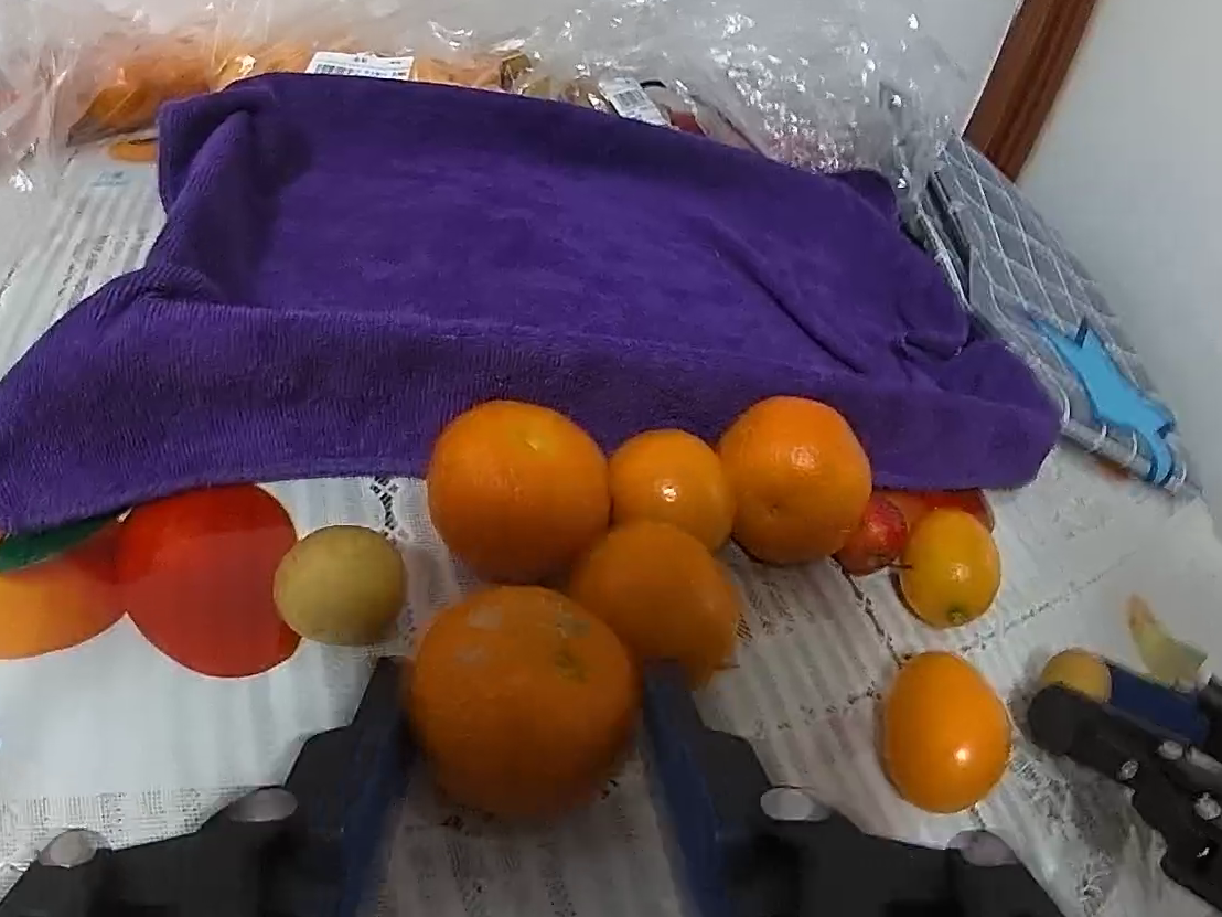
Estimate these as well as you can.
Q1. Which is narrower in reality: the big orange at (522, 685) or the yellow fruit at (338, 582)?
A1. yellow fruit

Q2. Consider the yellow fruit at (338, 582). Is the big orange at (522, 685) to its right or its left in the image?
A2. right

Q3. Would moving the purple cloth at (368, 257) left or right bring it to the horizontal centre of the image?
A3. right

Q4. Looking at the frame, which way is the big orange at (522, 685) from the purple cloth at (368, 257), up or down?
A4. down

